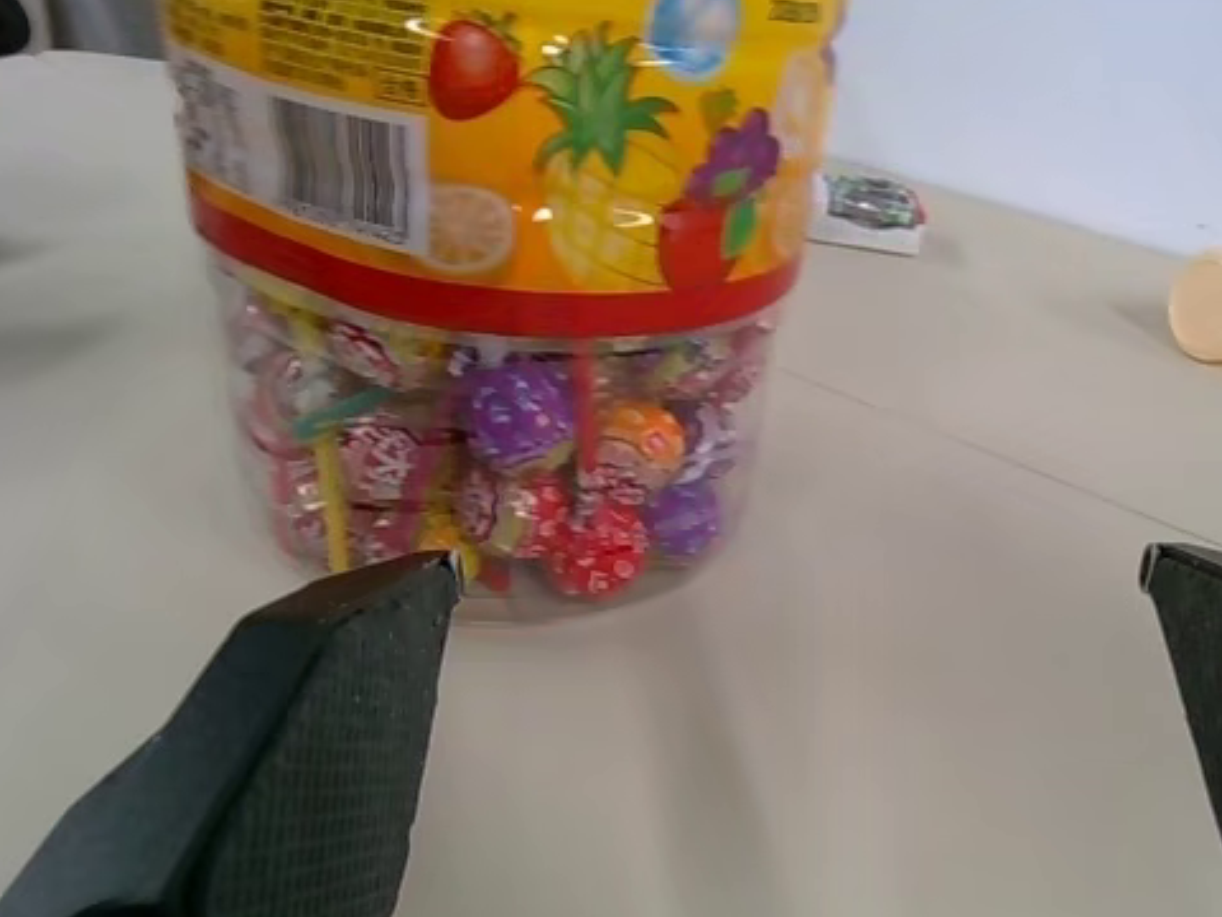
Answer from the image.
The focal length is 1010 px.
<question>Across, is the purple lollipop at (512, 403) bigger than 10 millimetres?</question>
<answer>Yes</answer>
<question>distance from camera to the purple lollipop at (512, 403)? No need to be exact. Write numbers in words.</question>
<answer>Two hundred eleven millimetres</answer>
